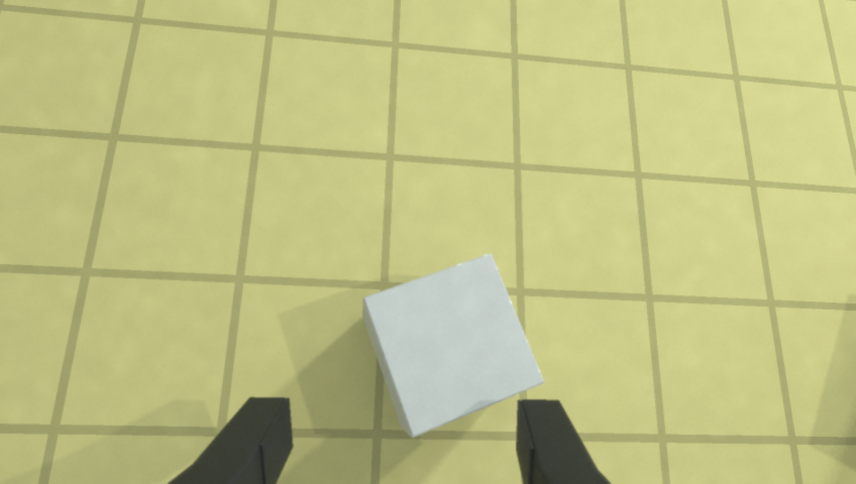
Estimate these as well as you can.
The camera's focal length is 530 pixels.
left/right distance from the fingertips to pixel 643,103
[m] Count right as positive. Answer: 0.086
How far must the end effector move forward until its tips are level with the cube, in m? Answer: 0.013
if the hand moves 0.3 meters straight ahead, does it still fall short of pixel 643,103
True or false? Answer: false
How much further along its pointing direction must the tool tip go to reach the level of pixel 44,343, in m? Answer: 0.030
With 0.034 meters more along my pointing direction, would I still be short of pixel 175,440? True or false? Answer: false
To get my fingers lined up with the cube, which way and how far do I move sideways, in m? Use signs: + is right. Answer: 0.011
how far to strafe and how far to raise or lower to aim at pixel 175,440
[m] Positive means right and down. Answer: [-0.068, 0.020]
so is pixel 44,343 left of the tool tip or what
True or false? Answer: true
